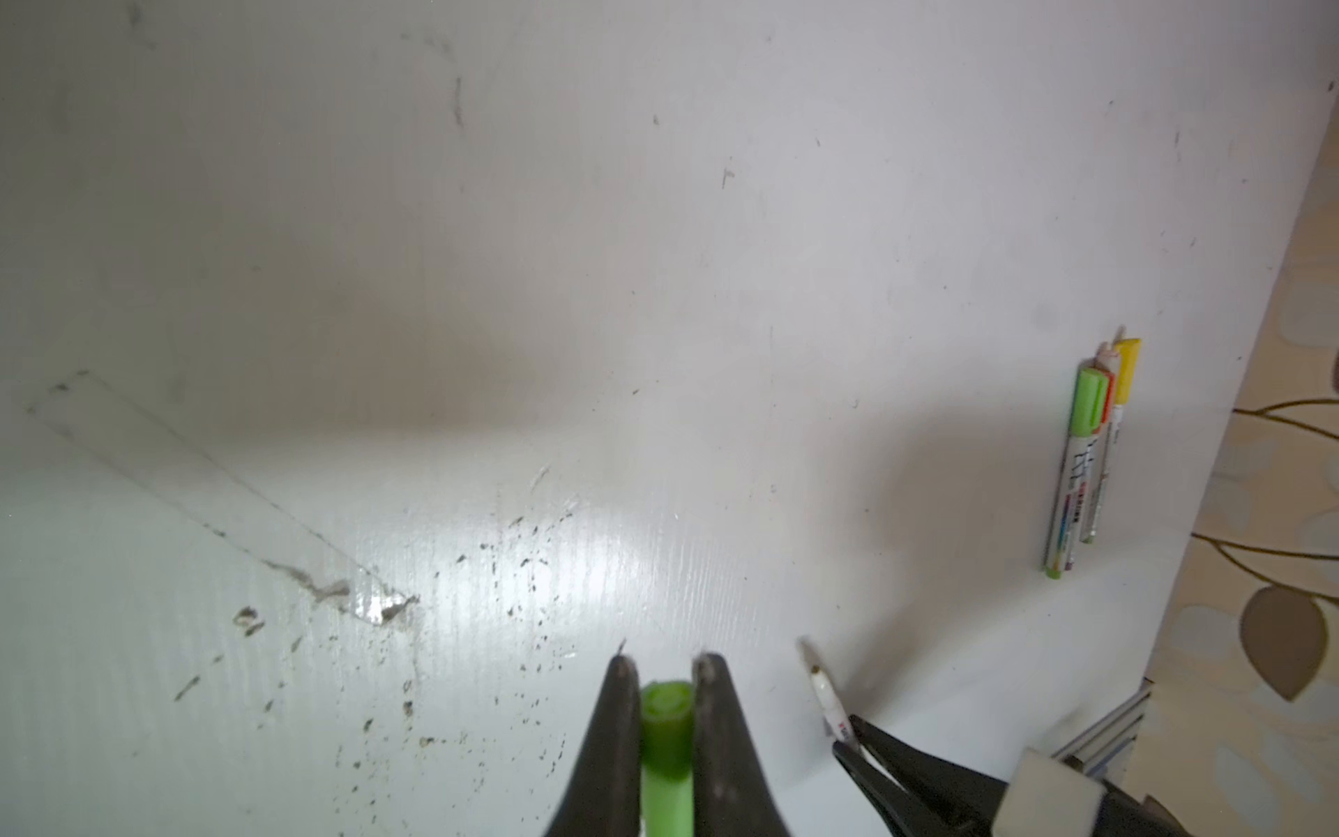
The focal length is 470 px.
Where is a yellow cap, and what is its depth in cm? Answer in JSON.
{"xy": [1127, 347], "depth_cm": 30.7}
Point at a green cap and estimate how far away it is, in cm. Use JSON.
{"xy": [1090, 390], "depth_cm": 29.3}
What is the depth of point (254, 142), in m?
0.098
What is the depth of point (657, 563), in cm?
17.1
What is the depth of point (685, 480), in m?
0.169
